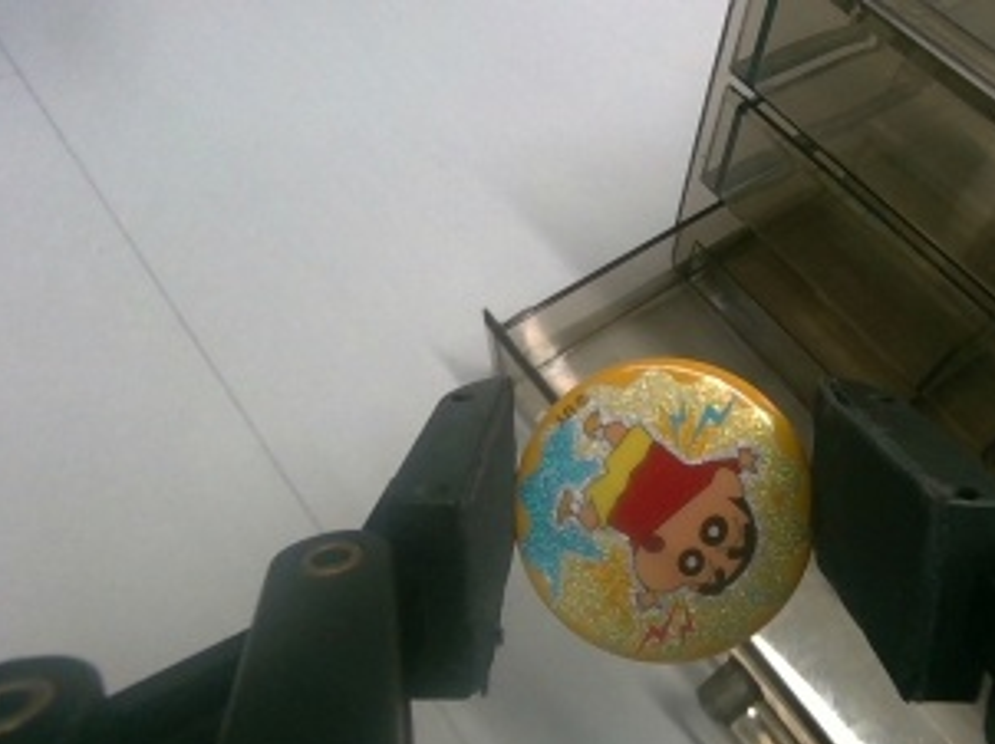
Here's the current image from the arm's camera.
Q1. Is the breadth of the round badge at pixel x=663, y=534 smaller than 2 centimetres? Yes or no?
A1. no

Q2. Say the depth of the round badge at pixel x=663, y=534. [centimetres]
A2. around 8.5 centimetres

